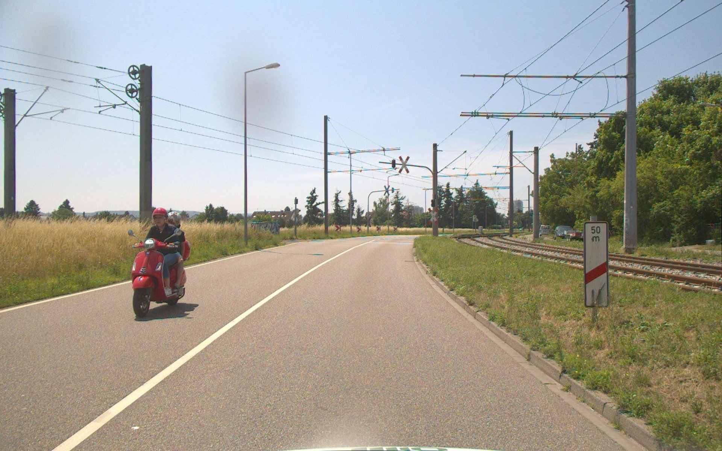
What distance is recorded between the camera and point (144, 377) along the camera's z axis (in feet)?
19.1

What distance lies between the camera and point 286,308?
10461mm

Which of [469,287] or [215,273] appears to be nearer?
[469,287]

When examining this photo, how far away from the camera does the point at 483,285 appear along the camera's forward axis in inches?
474

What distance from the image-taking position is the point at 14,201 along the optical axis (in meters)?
29.2

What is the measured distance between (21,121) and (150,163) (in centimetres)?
864

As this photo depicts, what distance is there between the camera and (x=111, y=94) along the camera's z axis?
25.8 metres

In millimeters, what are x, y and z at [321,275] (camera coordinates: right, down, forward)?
(-1253, 1415, 16797)

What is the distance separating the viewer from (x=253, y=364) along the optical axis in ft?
21.1

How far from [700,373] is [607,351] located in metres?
1.34

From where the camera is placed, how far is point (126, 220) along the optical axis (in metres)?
22.2

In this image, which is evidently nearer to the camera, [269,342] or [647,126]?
[269,342]

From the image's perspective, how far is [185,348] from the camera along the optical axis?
23.3 ft

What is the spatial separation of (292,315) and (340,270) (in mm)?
8622

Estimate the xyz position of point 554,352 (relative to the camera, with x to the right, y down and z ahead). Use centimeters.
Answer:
(202, 134, 653)

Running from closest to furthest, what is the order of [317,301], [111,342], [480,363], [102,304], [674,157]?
[480,363] → [111,342] → [102,304] → [317,301] → [674,157]

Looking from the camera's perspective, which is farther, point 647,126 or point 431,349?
point 647,126

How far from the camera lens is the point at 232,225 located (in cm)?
4396

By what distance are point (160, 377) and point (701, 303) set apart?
607 cm

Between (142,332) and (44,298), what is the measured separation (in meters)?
4.37

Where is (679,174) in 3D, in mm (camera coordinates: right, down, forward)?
(19901, -2857, 38643)

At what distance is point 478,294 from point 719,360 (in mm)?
6123

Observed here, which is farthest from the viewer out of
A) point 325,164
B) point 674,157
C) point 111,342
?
point 325,164
